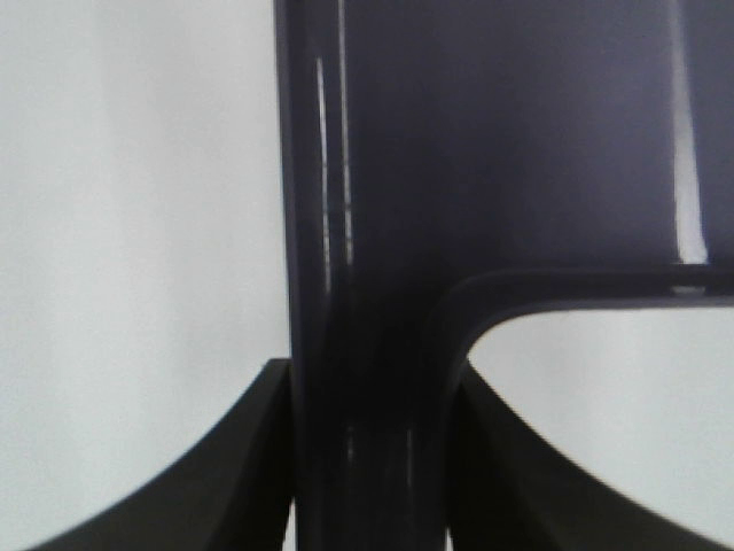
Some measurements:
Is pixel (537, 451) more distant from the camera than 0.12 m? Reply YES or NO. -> NO
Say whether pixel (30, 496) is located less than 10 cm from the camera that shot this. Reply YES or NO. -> NO
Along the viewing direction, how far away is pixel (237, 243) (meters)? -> approx. 0.229 m
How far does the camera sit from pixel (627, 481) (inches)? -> approx. 9.4 in
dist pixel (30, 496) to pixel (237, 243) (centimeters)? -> approx. 12.7 cm
